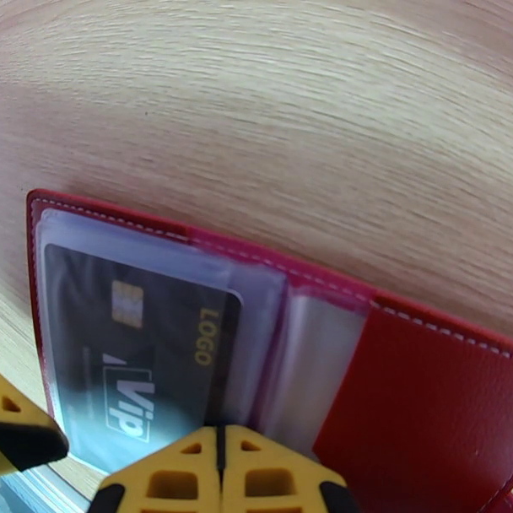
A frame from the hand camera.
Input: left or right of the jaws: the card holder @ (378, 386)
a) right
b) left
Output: a) right
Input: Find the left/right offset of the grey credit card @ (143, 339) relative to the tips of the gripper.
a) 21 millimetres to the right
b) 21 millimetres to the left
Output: b) 21 millimetres to the left
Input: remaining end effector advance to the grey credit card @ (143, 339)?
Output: 11 millimetres
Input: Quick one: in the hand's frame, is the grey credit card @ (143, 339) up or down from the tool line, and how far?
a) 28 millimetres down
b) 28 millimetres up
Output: b) 28 millimetres up
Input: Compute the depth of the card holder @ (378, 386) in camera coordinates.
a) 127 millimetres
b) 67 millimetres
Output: b) 67 millimetres
